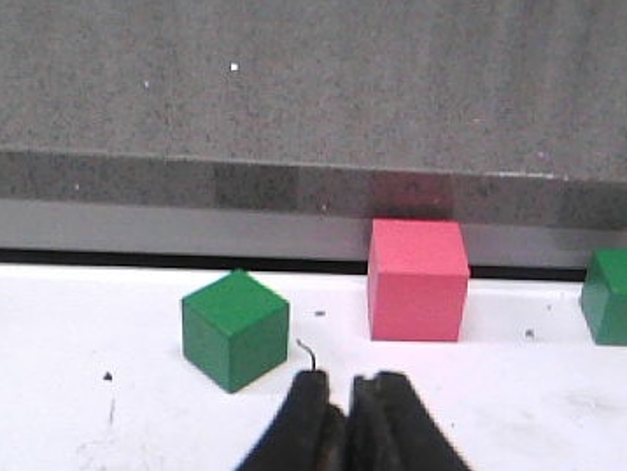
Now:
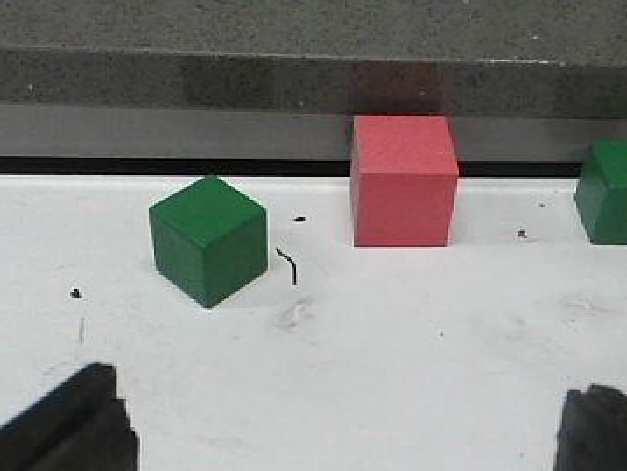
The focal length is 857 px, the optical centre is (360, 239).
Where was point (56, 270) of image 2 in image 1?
[90, 354]
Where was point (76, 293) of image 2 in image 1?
[108, 376]
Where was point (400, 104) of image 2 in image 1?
[415, 210]
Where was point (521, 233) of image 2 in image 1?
[529, 332]
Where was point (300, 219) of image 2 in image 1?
[320, 313]
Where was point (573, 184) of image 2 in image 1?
[578, 288]
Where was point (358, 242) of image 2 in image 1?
[374, 336]
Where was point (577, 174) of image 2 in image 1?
[581, 279]
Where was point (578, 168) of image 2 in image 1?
[583, 274]
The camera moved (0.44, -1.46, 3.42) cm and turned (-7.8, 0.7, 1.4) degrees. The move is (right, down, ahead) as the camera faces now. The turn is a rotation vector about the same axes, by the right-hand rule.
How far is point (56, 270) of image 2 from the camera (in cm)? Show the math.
In image 1: (90, 354)
Lens distortion: small
Without the rotation = (90, 354) rotated by (7.8, -0.7, -1.4) degrees = (82, 244)
Disparity in x = 82 - 56 = 26 px
Pixels from centre = 82 - 360 = -278 px
Depth = (focal length × move right - pixels from centre × move ahead) / disparity = (857 × 0.44 - (-278) × 3.42) / 26 = (377.08 - (-950.76)) / 26 = 1327.84 / 26 = 51.1 cm
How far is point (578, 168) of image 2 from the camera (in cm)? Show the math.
In image 1: (583, 274)
Lens distortion: small
Without the rotation = (583, 274) rotated by (7.8, -0.7, -1.4) degrees = (572, 152)
Disparity in y = 152 - 168 = -16 px
Pixels from centre = 152 - 239 = -87 px
Depth = (focal length × move down - pixels from centre × move ahead) / disparity = (857 × (-1.46) - (-87) × 3.42) / (-16) = (-1251.22 - (-297.54)) / (-16) = -953.68 / (-16) = 59.6 cm
